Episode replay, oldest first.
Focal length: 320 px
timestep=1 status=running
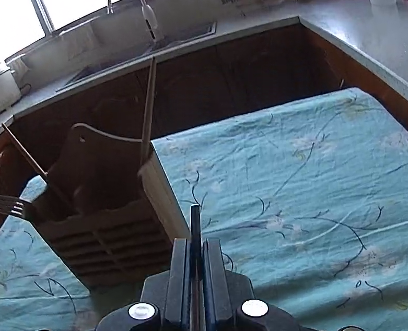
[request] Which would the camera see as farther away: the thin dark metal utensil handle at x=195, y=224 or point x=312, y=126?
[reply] point x=312, y=126
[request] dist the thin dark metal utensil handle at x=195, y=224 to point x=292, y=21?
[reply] roughly 120.1 centimetres
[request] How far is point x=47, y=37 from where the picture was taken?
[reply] roughly 184.2 centimetres
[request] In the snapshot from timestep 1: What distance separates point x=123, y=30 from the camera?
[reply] roughly 167.4 centimetres
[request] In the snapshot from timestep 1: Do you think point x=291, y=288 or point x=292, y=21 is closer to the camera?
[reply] point x=291, y=288
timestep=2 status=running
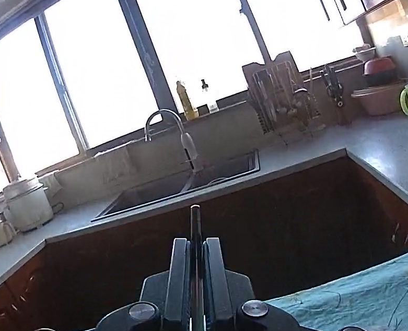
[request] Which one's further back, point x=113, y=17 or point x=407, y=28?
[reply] point x=113, y=17
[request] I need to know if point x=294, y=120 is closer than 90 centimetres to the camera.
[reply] no
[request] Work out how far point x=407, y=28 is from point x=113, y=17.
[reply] roughly 169.9 centimetres
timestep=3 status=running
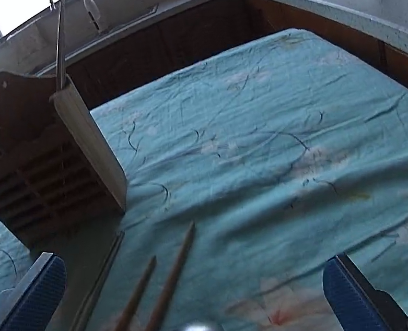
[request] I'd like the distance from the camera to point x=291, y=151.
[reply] roughly 29.4 centimetres
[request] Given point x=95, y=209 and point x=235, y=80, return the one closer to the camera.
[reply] point x=95, y=209
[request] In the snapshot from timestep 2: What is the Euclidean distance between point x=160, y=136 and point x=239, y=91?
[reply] roughly 52.3 centimetres
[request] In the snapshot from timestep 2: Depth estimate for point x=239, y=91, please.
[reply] roughly 182.5 centimetres
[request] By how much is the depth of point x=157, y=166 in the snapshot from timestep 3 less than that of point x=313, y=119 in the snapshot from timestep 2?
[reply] 112.0 centimetres
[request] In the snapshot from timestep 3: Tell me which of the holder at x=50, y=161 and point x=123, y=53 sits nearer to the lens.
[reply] the holder at x=50, y=161
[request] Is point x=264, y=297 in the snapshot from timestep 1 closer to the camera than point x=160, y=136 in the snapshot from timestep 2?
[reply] yes
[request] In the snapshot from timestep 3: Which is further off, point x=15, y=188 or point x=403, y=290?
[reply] point x=15, y=188
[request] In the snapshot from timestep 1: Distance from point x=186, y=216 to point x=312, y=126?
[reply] roughly 25.9 centimetres
